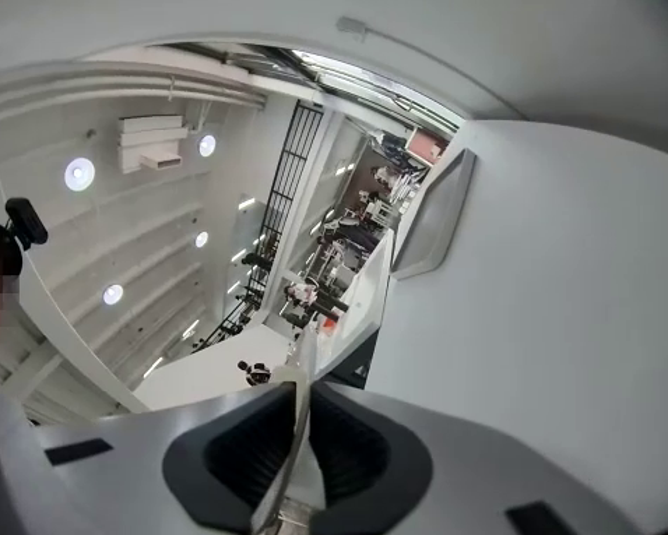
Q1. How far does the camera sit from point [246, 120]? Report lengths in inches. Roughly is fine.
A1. 177 in

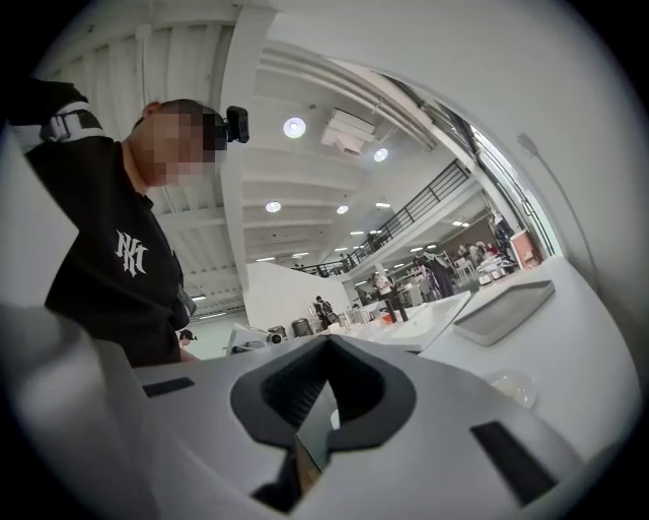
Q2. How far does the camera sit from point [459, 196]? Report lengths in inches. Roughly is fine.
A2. 145 in

